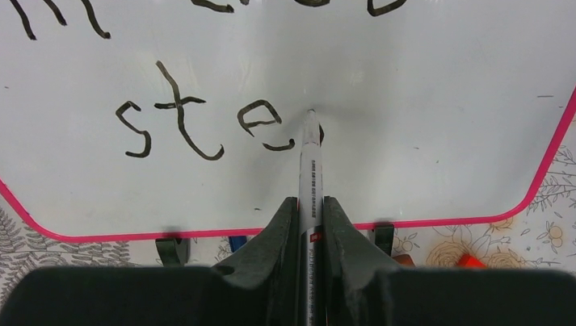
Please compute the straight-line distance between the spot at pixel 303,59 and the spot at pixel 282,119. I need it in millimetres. About 36 millimetres.
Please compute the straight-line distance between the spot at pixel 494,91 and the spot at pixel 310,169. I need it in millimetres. About 113 millimetres.
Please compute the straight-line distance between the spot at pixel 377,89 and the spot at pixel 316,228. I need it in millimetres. About 93 millimetres.
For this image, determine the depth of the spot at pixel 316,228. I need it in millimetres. About 120 millimetres.
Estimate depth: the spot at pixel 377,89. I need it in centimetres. About 18.0 centimetres.
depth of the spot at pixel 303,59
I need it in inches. About 6.7 inches.
